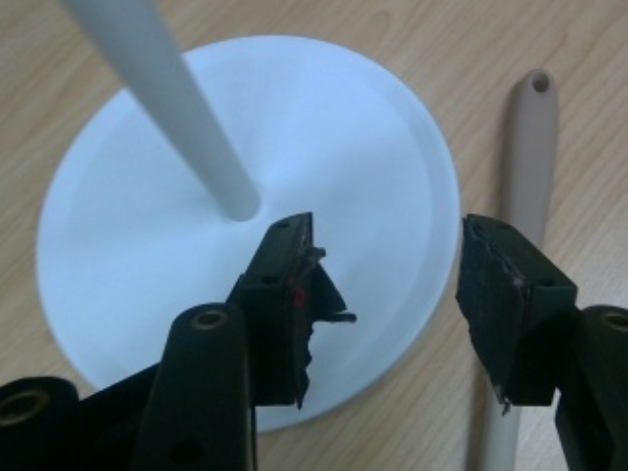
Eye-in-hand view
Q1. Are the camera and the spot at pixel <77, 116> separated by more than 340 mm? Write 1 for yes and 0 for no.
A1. 0

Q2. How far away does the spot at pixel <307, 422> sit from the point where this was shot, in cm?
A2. The camera is 18.6 cm from the spot at pixel <307, 422>.

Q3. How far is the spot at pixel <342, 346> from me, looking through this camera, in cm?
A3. Depth: 18.5 cm.

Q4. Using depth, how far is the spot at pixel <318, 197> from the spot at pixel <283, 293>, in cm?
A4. Around 13.7 cm, point to point.

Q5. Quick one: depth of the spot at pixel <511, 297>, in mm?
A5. 76 mm or so.

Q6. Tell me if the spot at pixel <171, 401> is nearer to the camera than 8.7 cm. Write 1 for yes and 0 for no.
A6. 1

